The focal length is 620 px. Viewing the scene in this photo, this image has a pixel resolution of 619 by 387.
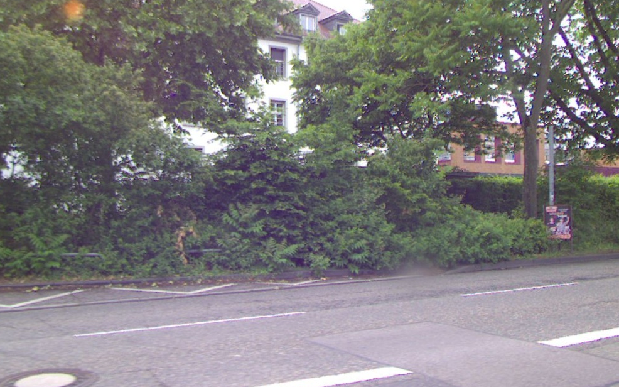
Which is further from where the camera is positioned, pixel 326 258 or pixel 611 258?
pixel 611 258

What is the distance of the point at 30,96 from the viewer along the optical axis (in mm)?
10672

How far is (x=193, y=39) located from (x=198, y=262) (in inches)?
349

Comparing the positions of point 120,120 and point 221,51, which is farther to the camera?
point 221,51

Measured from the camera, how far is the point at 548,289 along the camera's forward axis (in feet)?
32.5

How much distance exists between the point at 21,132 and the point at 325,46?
18.2 meters

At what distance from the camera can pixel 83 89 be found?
11087mm

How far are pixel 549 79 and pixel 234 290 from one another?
1304cm

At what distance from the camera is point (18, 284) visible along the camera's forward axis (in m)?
10.3

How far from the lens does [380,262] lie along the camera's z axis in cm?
1345

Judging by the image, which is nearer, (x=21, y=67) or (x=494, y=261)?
(x=21, y=67)

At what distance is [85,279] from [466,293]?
6.51m

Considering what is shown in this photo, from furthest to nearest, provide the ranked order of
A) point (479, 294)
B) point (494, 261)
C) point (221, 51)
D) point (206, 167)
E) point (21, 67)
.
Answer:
point (221, 51), point (494, 261), point (206, 167), point (21, 67), point (479, 294)

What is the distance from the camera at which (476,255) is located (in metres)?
14.8

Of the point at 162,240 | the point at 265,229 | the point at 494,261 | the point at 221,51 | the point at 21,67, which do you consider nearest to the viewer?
the point at 21,67

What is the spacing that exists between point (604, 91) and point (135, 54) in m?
17.2

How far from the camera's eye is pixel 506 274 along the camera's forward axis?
12405 millimetres

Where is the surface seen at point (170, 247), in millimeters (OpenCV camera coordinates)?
(-2770, 1020, 12086)

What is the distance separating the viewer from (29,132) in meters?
10.7

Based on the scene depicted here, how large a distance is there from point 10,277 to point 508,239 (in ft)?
37.9

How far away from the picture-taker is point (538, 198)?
1911cm

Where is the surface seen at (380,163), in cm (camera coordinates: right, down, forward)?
(160, -67, 1450)

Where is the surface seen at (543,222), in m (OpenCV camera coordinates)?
(6.26, 0.74, 17.36)
